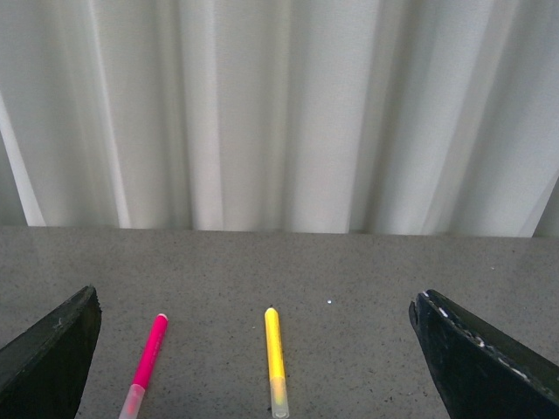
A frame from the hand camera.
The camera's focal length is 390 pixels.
Prompt: Moving the yellow marker located at (279, 401) toward the pink pen located at (146, 368): is that a move to the left or to the right in this view?
Options: left | right
Response: left

Prompt: In this image, which way should the gripper move vertically to get closer to the yellow marker located at (279, 401)? Answer up or down.
Options: up | down
Response: down

